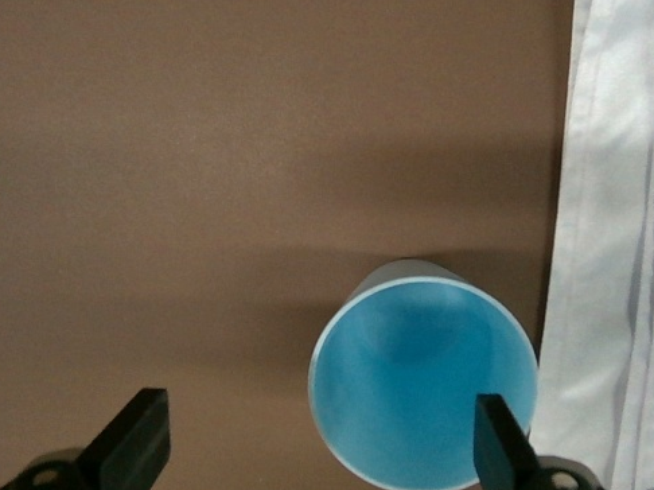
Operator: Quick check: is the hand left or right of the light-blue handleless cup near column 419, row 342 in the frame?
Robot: left
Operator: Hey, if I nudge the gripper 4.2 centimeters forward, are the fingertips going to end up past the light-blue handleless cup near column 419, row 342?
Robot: no
